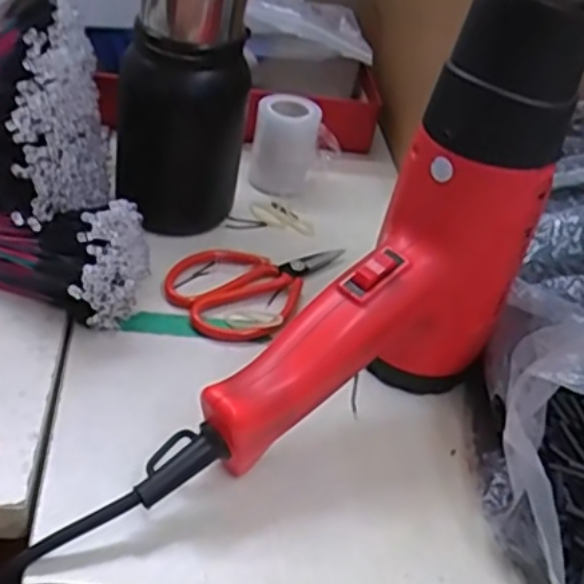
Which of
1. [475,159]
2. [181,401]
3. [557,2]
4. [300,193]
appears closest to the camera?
[557,2]

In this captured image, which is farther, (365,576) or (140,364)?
(140,364)

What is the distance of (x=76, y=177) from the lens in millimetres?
428

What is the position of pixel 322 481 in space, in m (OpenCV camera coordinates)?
(0.015, 0.094, 0.376)

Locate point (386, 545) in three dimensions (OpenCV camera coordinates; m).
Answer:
(0.044, 0.118, 0.357)

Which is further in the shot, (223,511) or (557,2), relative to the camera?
(223,511)

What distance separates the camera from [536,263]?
17.58 inches

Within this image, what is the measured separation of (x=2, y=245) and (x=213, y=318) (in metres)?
0.132

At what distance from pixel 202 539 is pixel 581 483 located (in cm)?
18.1

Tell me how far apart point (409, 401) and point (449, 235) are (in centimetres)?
10.8

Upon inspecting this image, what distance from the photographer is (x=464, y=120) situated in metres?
0.346

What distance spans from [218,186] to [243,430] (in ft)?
0.747

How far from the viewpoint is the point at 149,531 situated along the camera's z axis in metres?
0.341

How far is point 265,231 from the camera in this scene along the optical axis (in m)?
0.532

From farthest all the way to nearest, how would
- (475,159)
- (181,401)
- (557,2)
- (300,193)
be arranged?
(300,193)
(181,401)
(475,159)
(557,2)

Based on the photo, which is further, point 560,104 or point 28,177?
point 28,177

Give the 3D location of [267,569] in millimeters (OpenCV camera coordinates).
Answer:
(-11, 123, 335)

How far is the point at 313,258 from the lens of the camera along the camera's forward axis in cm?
50.6

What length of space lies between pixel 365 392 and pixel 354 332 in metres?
0.078

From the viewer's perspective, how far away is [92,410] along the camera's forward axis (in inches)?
15.10

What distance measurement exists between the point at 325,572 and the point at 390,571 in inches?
1.22

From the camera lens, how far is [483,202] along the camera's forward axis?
14.13 inches

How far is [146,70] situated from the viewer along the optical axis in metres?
0.457
